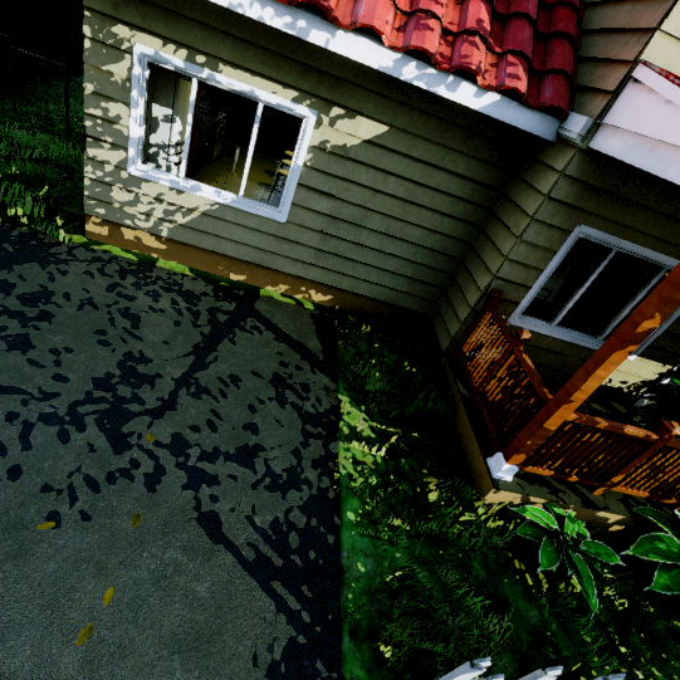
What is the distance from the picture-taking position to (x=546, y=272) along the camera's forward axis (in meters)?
4.76

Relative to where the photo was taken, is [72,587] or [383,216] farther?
[383,216]

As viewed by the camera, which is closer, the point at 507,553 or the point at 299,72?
the point at 507,553

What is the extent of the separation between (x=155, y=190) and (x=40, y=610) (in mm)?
4295

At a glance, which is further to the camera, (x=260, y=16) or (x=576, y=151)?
(x=576, y=151)

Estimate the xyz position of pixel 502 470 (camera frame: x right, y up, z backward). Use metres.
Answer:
(1.55, -1.24, -4.00)

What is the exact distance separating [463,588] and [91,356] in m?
3.93

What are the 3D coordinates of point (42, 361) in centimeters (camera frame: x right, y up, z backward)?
(-275, -19, -364)

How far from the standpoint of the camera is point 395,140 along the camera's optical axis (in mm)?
4626

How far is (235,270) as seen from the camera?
565 cm

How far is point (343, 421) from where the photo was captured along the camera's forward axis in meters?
4.42

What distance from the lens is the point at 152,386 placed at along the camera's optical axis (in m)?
3.87

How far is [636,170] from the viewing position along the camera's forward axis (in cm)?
405

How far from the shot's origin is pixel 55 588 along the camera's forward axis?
257 centimetres

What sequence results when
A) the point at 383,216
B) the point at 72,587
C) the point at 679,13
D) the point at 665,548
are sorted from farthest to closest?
the point at 383,216
the point at 665,548
the point at 679,13
the point at 72,587

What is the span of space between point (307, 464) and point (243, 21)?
4443 mm

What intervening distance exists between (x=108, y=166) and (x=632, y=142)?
5469 millimetres

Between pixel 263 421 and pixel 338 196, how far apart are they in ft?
9.53

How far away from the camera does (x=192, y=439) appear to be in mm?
3618

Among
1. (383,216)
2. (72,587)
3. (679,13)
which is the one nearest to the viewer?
(72,587)

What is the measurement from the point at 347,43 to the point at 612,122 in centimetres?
254

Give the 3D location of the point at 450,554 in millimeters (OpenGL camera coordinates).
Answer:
(978, -1903, -3733)

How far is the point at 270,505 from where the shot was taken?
11.3 ft
